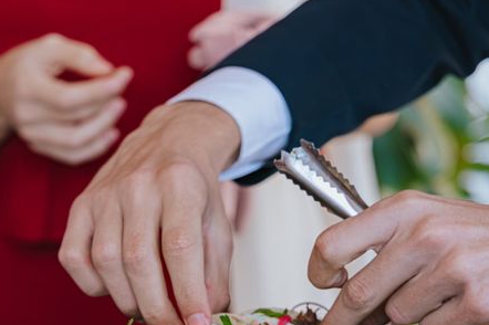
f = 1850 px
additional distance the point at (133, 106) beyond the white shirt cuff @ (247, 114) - 0.3 m
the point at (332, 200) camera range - 1.0 m
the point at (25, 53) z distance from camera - 1.3 m
